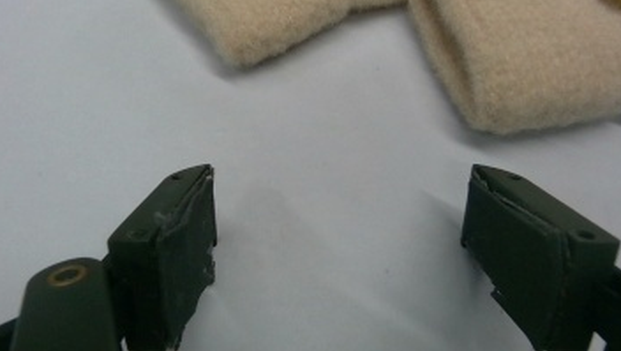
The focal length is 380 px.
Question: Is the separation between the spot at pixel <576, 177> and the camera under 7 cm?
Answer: No.

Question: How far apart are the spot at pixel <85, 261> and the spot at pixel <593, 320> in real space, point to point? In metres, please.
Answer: Close to 0.09 m.

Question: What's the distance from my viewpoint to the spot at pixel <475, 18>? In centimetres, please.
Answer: I'd estimate 12 cm.

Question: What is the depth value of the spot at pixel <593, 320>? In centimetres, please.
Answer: 6 cm or so.

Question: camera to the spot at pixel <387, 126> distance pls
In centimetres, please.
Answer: Close to 13 cm.

